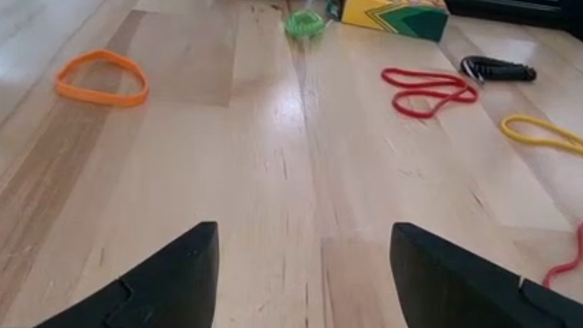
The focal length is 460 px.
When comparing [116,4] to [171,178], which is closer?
[171,178]

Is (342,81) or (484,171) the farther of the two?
(342,81)

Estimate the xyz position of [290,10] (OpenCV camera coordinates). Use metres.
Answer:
(-0.002, -0.150, 0.450)

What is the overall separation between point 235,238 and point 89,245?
58 millimetres

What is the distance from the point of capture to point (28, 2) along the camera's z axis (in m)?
0.365

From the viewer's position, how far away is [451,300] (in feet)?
0.260

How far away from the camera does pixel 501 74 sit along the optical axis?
1.250 feet

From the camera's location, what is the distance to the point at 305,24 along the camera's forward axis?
15.85 inches

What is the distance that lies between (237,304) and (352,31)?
0.323 metres

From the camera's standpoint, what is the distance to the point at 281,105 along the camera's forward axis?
29.2 cm

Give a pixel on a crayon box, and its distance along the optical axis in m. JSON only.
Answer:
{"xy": [393, 10], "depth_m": 0.432}

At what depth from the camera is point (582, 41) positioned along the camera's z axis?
520mm

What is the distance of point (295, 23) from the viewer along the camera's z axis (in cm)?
40.4

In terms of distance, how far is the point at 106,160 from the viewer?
0.218m

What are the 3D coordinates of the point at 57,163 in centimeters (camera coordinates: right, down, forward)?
(-11.1, 0.0, 20.9)

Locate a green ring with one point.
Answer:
(304,21)

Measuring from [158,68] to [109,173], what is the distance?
0.117m

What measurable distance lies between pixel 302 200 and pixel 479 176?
110 mm

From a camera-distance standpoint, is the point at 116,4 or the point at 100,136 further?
the point at 116,4

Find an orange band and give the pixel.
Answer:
(103, 78)
